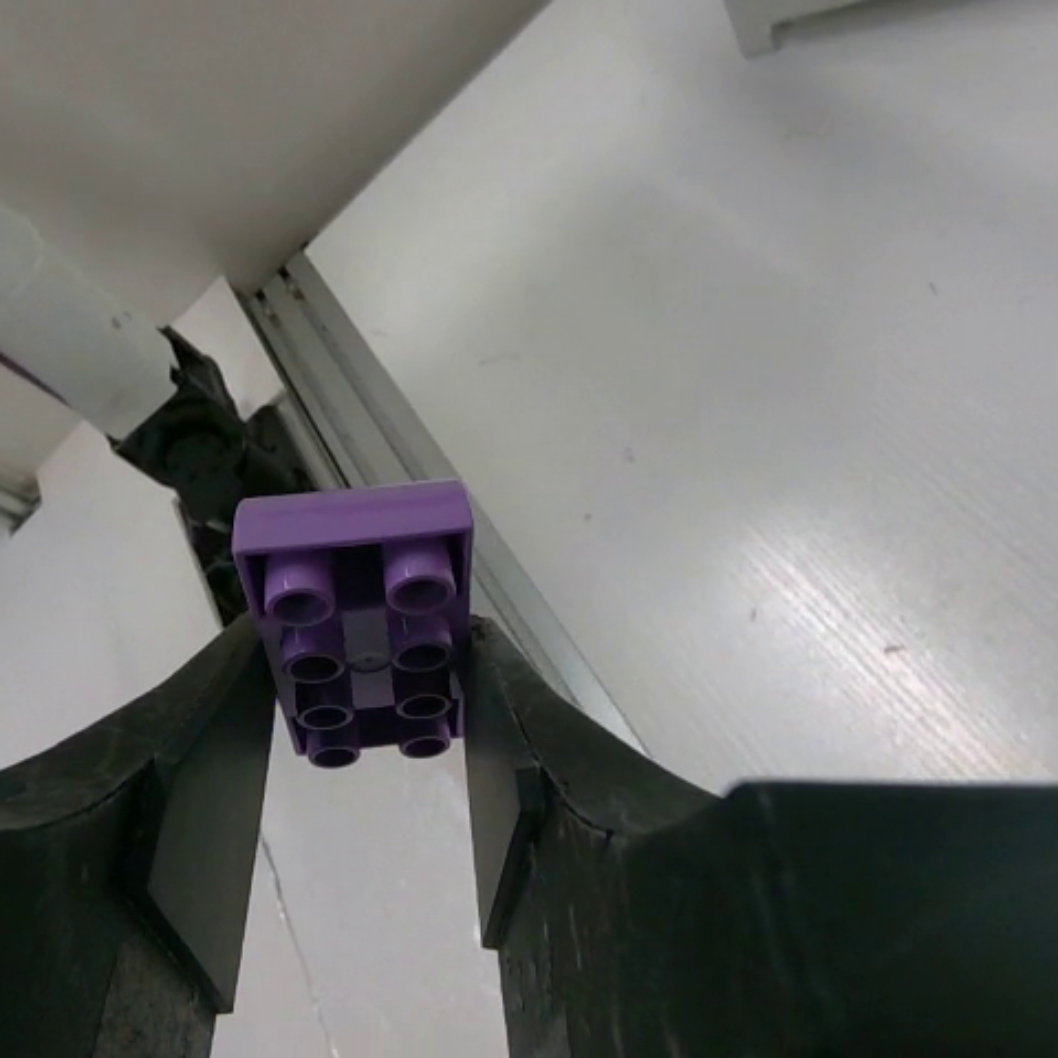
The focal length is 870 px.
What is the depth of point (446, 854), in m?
0.427
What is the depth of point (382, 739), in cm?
15.2
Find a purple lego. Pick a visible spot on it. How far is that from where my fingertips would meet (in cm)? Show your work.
Where the fingertips would meet: at (368, 634), depth ~ 14.9 cm
Purple lego: at (355, 591), depth ~ 12.3 cm
Forward = object depth - fingertip depth = 12.3 - 14.9 = -2.6 cm
Right of the fingertips ~ -0.1 cm
Down from the fingertips ~ -0.9 cm
Straight-line distance = sqrt(forward**2 + right**2 + down**2) = sqrt((-2.6)**2 + (-0.1)**2 + (-0.9)**2) = 2.8 cm
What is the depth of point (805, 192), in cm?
46.8
